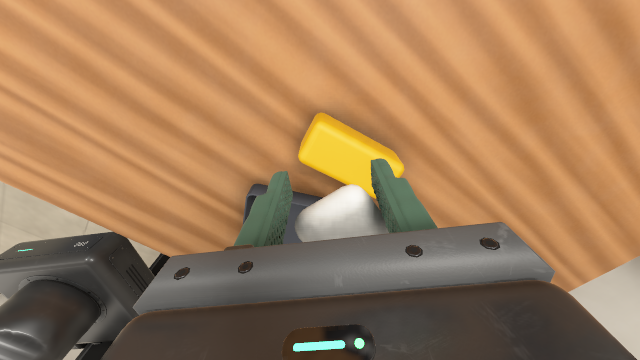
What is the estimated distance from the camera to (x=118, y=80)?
30.3 cm

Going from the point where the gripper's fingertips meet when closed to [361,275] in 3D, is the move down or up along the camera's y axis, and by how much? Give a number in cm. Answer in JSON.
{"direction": "down", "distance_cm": 2.7}

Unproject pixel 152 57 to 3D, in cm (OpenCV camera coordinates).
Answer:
(-20.7, -15.1, 29.0)

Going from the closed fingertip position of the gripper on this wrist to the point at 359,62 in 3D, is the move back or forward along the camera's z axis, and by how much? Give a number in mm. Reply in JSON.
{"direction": "forward", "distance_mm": 125}

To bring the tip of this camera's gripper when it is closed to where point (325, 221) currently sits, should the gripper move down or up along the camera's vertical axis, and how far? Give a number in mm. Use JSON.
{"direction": "down", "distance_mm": 24}

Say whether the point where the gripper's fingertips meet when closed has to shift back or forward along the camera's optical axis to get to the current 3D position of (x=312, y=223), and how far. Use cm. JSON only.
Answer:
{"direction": "back", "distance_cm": 3.2}

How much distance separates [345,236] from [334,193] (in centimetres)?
2.5

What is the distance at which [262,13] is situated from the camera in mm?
267

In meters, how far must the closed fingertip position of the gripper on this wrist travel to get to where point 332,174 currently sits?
0.134

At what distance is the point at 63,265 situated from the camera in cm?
44.5

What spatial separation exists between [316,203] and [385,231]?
43 mm

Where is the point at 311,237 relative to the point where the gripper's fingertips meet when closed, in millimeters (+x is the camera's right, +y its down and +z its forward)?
(-12, 34, -30)

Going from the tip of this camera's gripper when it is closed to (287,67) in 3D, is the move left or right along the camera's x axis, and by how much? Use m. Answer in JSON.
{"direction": "left", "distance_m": 0.048}

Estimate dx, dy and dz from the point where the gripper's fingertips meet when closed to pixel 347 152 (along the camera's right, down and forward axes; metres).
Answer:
(0.026, -0.031, 0.118)

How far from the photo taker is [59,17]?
27.1cm

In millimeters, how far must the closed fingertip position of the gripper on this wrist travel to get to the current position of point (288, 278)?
103

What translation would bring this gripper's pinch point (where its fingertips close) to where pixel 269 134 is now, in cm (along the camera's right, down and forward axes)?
(-7.9, -6.3, 17.1)

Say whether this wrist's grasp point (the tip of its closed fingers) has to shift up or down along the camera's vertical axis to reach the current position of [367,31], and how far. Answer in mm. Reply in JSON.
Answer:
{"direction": "up", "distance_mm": 171}

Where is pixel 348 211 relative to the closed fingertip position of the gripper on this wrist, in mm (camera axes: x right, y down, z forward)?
(8, 18, -38)

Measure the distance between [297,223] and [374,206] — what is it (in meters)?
0.046
